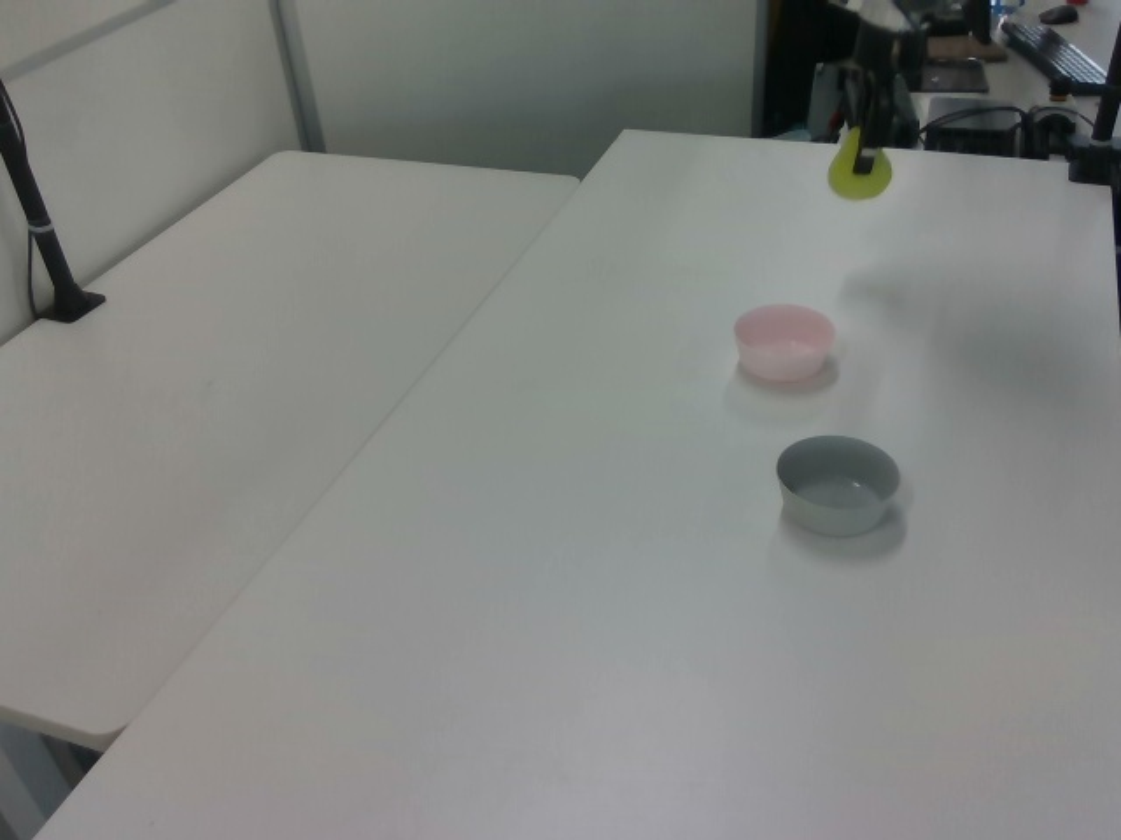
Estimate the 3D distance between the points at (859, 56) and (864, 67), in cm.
1.4
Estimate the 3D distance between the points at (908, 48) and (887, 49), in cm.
2.4
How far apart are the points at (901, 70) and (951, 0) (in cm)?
16.3
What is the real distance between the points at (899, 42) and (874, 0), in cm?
5.6
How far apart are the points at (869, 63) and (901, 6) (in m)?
0.148
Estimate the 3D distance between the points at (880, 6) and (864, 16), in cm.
2.5
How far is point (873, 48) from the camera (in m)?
1.227
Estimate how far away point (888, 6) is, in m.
1.186
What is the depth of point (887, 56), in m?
1.225
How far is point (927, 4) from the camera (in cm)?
106.5
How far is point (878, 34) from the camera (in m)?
1.225
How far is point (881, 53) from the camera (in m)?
1.224
